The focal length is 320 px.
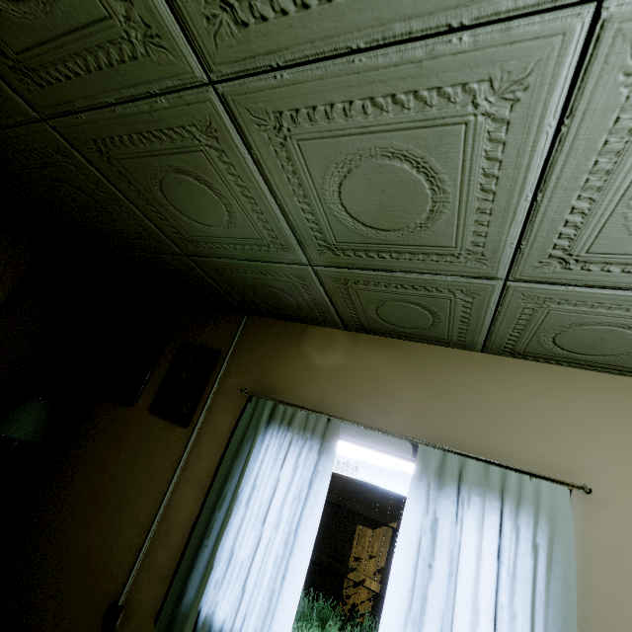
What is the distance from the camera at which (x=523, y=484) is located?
176 centimetres

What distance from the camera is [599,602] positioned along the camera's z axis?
4.97 ft

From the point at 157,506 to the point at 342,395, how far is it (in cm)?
166

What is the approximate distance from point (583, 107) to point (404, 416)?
1.84m

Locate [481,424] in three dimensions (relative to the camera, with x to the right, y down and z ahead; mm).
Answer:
(1052, 688, 2010)

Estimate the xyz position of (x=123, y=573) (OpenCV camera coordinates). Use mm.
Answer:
(-1381, 1849, 2271)

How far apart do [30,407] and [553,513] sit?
12.6ft

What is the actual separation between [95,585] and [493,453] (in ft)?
9.60

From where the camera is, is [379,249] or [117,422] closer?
[379,249]

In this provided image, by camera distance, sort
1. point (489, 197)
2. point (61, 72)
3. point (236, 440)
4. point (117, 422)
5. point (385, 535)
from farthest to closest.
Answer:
point (385, 535), point (117, 422), point (236, 440), point (61, 72), point (489, 197)

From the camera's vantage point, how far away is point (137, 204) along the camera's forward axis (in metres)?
1.85

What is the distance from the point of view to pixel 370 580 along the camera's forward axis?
5.59 metres

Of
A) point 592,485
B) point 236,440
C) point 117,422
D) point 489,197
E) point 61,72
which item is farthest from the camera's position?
point 117,422

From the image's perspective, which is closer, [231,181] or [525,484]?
[231,181]

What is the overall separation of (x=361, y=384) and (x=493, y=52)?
1983 millimetres

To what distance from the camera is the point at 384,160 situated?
109 cm

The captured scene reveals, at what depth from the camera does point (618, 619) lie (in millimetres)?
1474

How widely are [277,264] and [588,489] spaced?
209 centimetres

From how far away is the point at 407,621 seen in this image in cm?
166

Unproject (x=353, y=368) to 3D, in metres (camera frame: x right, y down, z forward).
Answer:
(0.29, 0.41, 2.45)

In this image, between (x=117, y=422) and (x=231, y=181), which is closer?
(x=231, y=181)

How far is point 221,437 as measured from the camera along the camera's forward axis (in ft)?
8.28

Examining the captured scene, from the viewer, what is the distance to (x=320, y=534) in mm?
6180
